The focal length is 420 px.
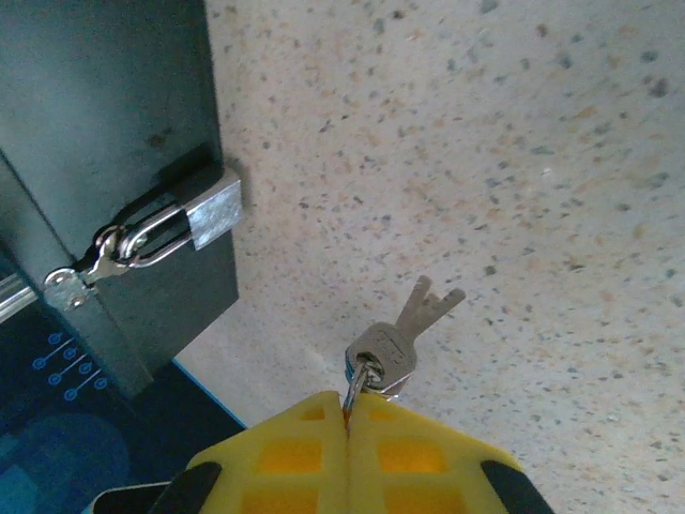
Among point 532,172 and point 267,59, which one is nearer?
point 532,172

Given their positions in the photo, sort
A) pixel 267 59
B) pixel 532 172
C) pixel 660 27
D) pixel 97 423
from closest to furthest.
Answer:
pixel 660 27
pixel 532 172
pixel 267 59
pixel 97 423

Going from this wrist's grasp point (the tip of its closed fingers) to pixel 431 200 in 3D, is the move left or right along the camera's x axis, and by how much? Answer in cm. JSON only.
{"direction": "right", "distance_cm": 2.4}

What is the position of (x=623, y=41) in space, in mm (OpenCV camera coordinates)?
(49, -38, 72)

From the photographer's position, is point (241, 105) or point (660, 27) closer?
point (660, 27)

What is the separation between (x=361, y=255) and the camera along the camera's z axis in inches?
6.36

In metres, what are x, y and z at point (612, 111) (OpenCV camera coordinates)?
(0.052, -0.029, 0.080)

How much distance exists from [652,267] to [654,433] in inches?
2.52

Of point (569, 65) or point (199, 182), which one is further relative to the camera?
point (199, 182)

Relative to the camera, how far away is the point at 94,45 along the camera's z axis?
10.8 centimetres

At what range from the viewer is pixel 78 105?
113mm

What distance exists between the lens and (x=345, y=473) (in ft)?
0.198

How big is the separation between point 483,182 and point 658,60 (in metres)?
0.043

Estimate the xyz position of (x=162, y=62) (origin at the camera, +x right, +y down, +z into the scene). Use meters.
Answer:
(-0.056, -0.061, 0.127)

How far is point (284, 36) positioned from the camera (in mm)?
118

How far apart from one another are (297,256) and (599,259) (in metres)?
0.124

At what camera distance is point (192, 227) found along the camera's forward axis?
0.163 meters

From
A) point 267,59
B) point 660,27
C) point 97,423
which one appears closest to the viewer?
point 660,27

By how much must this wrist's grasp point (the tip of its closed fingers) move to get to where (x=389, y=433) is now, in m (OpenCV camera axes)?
(0.006, -0.005, -0.020)

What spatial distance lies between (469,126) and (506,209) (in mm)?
24

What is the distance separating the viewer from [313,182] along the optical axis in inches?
5.95

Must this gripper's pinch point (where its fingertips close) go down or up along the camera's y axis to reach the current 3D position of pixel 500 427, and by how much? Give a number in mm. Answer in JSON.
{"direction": "down", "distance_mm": 36}

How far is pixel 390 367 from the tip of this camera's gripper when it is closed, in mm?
14

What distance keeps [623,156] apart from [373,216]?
2.97 inches

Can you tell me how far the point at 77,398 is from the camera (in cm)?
65.6

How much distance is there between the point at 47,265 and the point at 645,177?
0.536 ft

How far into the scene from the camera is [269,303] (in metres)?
0.250
